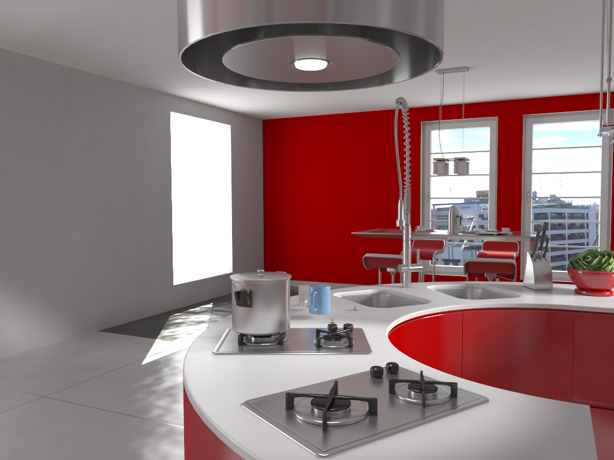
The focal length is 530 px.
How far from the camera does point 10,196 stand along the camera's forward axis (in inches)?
178

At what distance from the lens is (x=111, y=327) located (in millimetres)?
5583

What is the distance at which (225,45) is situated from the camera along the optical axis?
1.53 m

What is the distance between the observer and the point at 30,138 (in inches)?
185

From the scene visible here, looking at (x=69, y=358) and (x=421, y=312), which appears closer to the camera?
(x=421, y=312)

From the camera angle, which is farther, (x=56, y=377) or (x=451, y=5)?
(x=56, y=377)

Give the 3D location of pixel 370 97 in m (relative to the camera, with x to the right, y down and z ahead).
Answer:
(0.80, -1.65, 6.62)

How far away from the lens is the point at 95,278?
212 inches

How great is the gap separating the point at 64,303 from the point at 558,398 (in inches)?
173

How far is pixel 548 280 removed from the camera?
8.37 ft

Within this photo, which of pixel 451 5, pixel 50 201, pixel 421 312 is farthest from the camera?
pixel 50 201

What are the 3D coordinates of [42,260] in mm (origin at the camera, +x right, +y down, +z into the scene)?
(-2401, 275, 4823)

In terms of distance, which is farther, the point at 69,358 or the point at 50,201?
the point at 50,201

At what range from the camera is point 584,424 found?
3.34 ft

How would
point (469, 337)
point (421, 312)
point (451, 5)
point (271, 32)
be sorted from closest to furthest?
point (271, 32) → point (421, 312) → point (469, 337) → point (451, 5)

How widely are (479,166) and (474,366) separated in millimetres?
5328

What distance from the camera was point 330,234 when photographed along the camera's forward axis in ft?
26.1

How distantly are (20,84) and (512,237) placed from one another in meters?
4.49

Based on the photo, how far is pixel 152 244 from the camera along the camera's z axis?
20.1ft

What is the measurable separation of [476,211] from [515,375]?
517cm

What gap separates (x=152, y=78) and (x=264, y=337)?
4.60 m

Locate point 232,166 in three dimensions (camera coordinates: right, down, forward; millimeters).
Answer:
(-1061, -906, 7615)

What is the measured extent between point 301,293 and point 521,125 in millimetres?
5664
